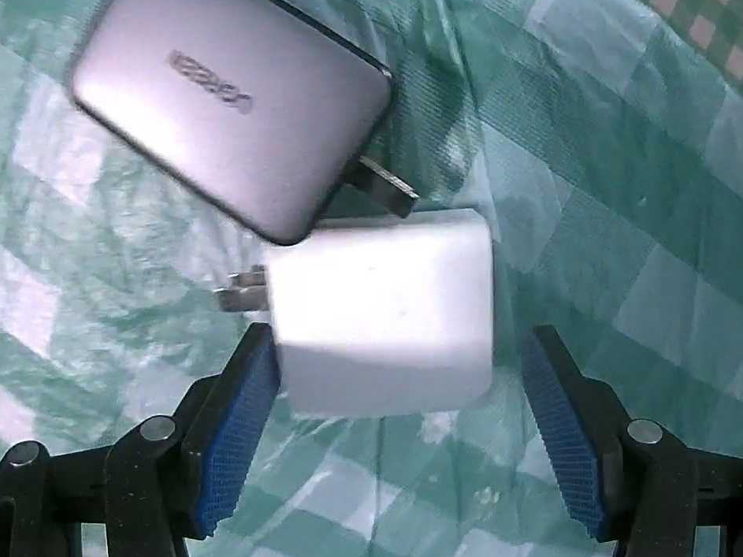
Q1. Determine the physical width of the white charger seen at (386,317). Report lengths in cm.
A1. Probably around 5.1 cm.

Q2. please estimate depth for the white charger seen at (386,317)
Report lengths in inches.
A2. The white charger seen at (386,317) sits about 4.2 in away.

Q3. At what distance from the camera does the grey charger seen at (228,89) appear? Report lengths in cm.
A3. About 8.7 cm from the camera.

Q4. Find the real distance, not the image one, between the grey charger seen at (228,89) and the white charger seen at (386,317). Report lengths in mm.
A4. Roughly 59 mm in a straight line.

